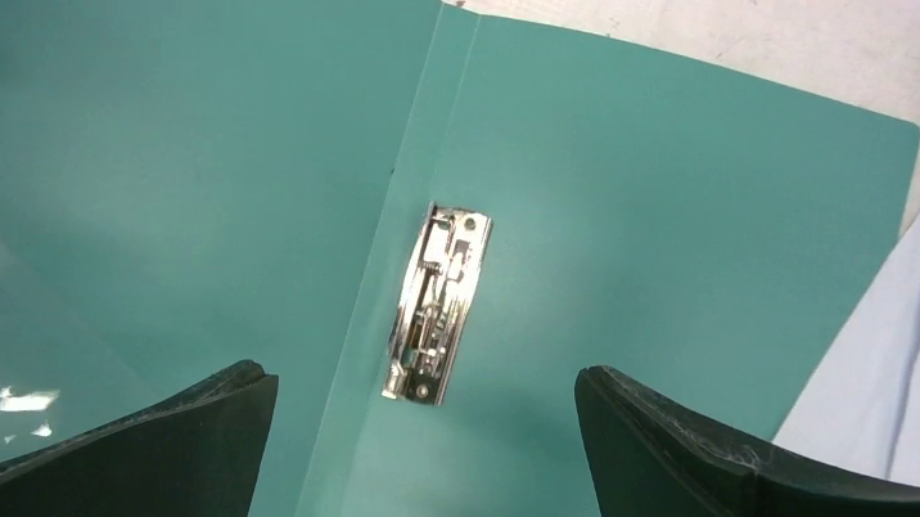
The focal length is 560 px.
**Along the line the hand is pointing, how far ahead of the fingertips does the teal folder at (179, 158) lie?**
The teal folder at (179, 158): 6.6 inches.

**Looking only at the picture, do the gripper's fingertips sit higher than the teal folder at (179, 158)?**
No.

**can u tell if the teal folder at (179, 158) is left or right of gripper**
Going by the photo, left.

